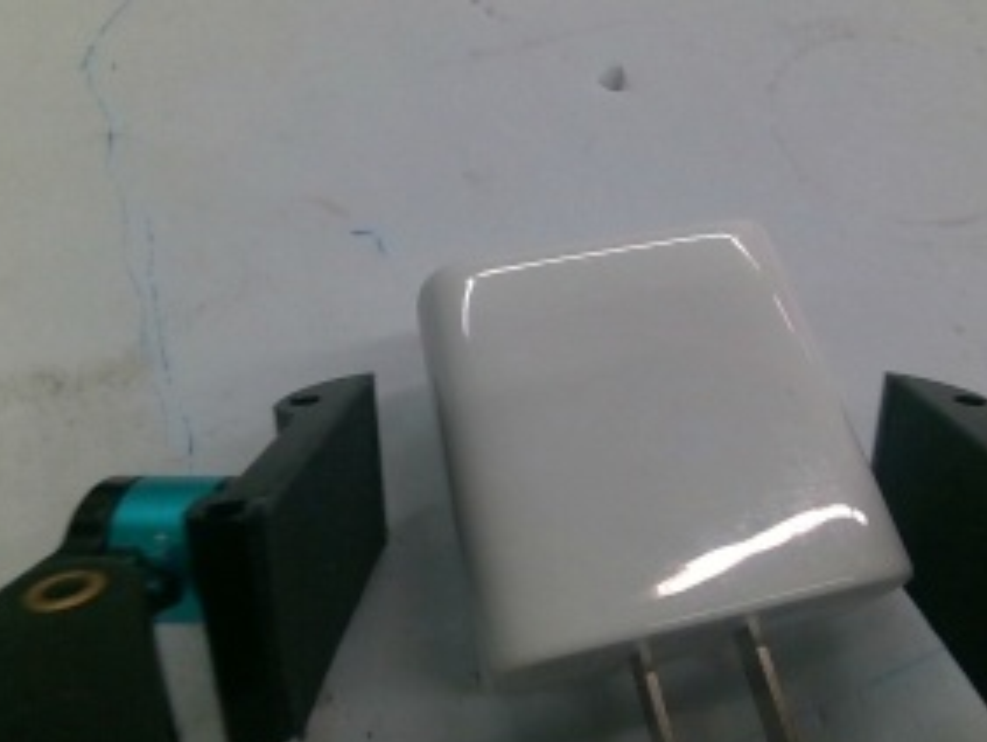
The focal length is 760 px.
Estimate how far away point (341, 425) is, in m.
0.081
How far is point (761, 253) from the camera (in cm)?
9.5
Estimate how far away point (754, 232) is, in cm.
9.6
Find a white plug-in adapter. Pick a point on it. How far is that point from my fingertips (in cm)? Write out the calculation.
Where the fingertips would meet: at (625, 470), depth: about 11.4 cm
White plug-in adapter: at (670, 505), depth: about 8.0 cm
Forward = object depth - fingertip depth = 8.0 - 11.4 = -3.4 cm
Right of the fingertips: about 0.2 cm
Down from the fingertips: about 0.2 cm
Straight-line distance = sqrt(forward^2 + right^2 + down^2) = sqrt((-3.4)^2 + 0.2^2 + 0.2^2) = 3.4 cm
